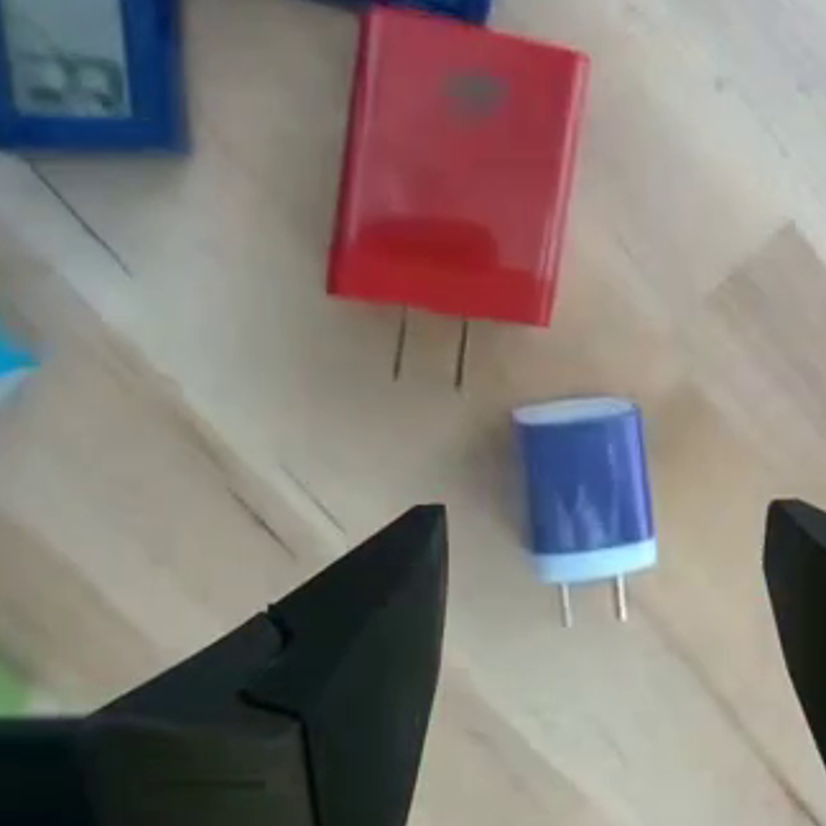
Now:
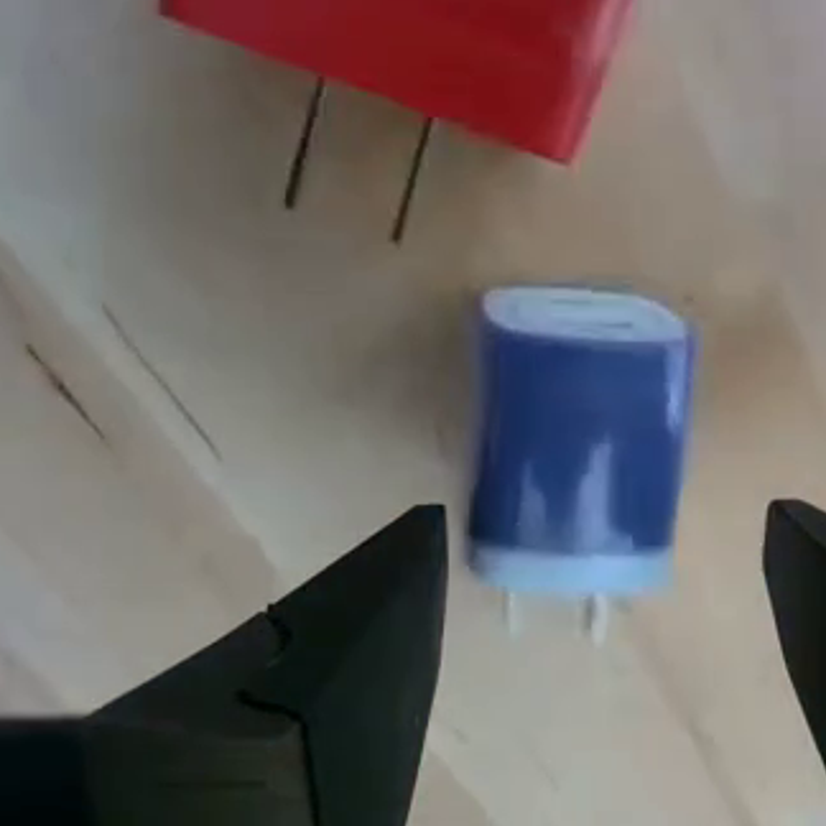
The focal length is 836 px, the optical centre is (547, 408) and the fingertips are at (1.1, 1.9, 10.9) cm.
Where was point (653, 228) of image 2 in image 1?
[605, 354]
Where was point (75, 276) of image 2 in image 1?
[264, 447]
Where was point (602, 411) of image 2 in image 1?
[594, 460]
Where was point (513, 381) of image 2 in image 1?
[539, 452]
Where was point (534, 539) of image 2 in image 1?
[567, 545]
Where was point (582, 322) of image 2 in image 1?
[572, 412]
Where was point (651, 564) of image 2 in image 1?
[640, 549]
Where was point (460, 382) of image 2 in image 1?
[507, 464]
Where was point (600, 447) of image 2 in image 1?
[595, 482]
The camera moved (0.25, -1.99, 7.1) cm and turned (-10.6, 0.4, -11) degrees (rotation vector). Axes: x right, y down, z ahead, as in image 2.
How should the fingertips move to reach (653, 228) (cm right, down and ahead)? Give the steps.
Same point in image 1: (605, 354)
Lens distortion: small
Without the rotation = (605, 354) rotated by (10.6, -0.4, 11) degrees = (625, 208)
Parallax in x = 625 - 653 = -28 px
Pixels from centre = 625 - 547 = 78 px
Depth = (focal length * move right - pixels from centre * move ahead) / parallax = (836 * 0.25 - 78 * 7.1) / (-28) = (209 - 553.8) / (-28) = -344.8 / (-28) = 12.3 cm
Right of the camera = (x - centre x) * depth / focal length = (653 - 547) * 12.3 / 836 = 1.6 cm
Down from the camera = (y - centre y) * depth / focal length = (228 - 408) * 12.3 / 836 = -2.6 cm
Offset = (right, down, depth) - fingertips = (1.6, -2.6, 12.3) - (1.1, 1.9, 10.9) = (0.5, -4.5, 1.4) cm
Is that point where the fingertips would close? no
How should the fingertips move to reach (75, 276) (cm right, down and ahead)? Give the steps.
Same point in image 1: (264, 447)
Lens distortion: small
Without the rotation = (264, 447) rotated by (10.6, -0.4, 11) degrees = (266, 236)
Parallax in x = 266 - 75 = 191 px
Pixels from centre = 266 - 547 = -281 px
Depth = (focal length * move right - pixels from centre * move ahead) / parallax = (836 * 0.25 - (-281) * 7.1) / 191 = (209 - (-1995.1)) / 191 = 2204.1 / 191 = 11.5 cm
Right of the camera = (x - centre x) * depth / focal length = (75 - 547) * 11.5 / 836 = -6.5 cm
Down from the camera = (y - centre y) * depth / focal length = (276 - 408) * 11.5 / 836 = -1.8 cm
Offset = (right, down, depth) - fingertips = (-6.5, -1.8, 11.5) - (1.1, 1.9, 10.9) = (-7.6, -3.7, 0.6) cm
Is that point where the fingertips would close? no
